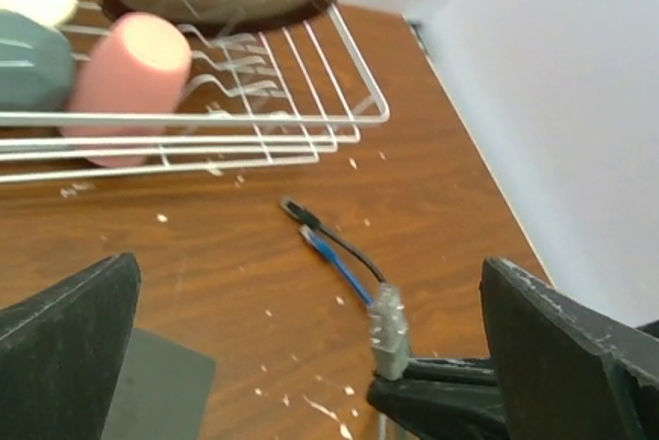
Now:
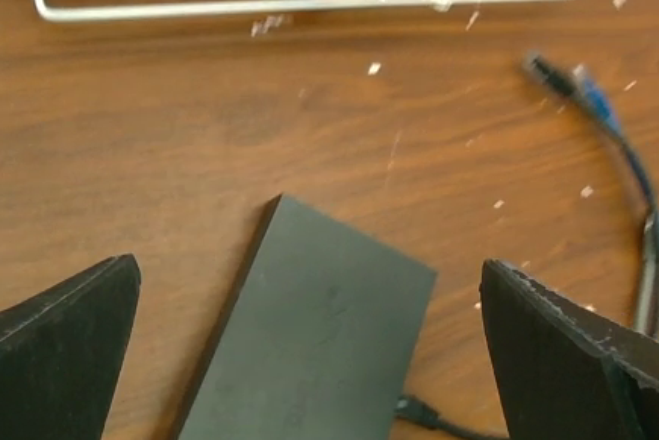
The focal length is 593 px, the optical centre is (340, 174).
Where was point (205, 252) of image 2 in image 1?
hidden
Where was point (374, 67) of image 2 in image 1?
[163, 217]
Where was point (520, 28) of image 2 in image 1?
[277, 185]
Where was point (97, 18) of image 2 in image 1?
out of view
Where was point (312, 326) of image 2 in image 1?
[113, 409]
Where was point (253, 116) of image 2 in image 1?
[63, 255]
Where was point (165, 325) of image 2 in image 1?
out of view
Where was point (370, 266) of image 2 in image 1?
[160, 359]
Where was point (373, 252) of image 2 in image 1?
[162, 349]
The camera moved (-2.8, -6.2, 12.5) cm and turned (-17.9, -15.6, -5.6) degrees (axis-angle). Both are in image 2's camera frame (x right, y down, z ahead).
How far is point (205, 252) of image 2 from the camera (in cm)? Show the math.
Same point in image 1: hidden, so can't triangulate
Depth ≈ 30.3 cm
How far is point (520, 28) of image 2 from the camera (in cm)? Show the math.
Same point in image 1: (277, 185)
Lens distortion: small
With the camera's turn undone = (277, 185) rotated by (17.9, 15.6, 5.6) degrees = (450, -6)
Parallax in x = 450 − 520 = -70 px
Pixels from centre = 450 − 340 = 110 px
Depth = (focal length × move right − pixels from centre × move ahead) ÷ parallax = (593 × (-2.8) − 110 × 12.5) ÷ (-70) = (-1660.4 − 1375) ÷ (-70) = -3035.4 ÷ (-70) = 43.4 cm
